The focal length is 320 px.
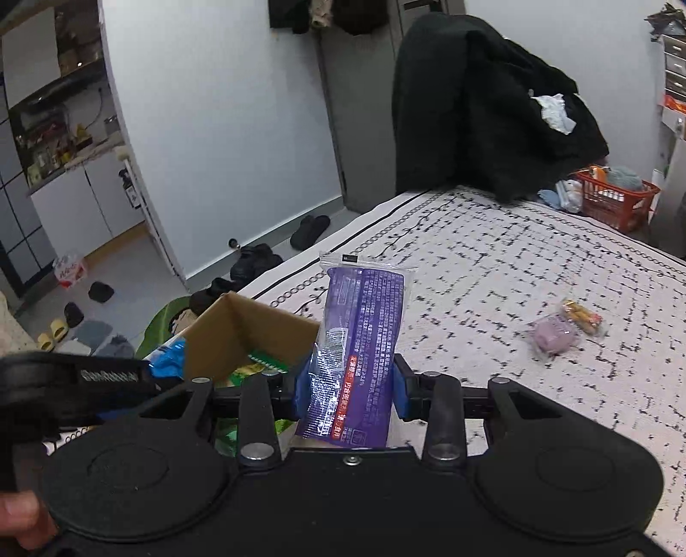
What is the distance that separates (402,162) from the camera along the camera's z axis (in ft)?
1.952

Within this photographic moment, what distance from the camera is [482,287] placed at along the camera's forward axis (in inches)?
14.63

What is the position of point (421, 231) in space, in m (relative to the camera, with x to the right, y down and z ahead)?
(0.108, -0.081, 0.491)

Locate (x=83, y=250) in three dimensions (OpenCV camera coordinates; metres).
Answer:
(-2.045, -0.243, 1.784)

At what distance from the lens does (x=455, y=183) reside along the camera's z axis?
23.28 inches

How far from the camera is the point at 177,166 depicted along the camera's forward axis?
1.090 metres

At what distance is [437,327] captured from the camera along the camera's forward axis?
340 millimetres

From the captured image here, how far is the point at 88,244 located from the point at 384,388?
2.646 metres

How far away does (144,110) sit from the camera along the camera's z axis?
2.939 ft

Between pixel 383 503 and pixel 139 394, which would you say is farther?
pixel 139 394

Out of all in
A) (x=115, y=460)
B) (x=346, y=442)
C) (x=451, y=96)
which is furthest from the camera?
(x=451, y=96)

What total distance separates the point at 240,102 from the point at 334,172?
2.126 feet

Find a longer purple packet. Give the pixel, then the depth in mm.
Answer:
[364, 338], 131 mm

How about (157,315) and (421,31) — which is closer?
(421,31)

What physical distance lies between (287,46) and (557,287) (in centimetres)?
147.7

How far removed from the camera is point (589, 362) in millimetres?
250

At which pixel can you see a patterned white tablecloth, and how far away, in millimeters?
(493, 257), 410 millimeters

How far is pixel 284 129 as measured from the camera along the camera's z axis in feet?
4.436

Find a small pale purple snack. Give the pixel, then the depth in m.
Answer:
[553, 334], 0.266 m

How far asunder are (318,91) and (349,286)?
1.559 meters
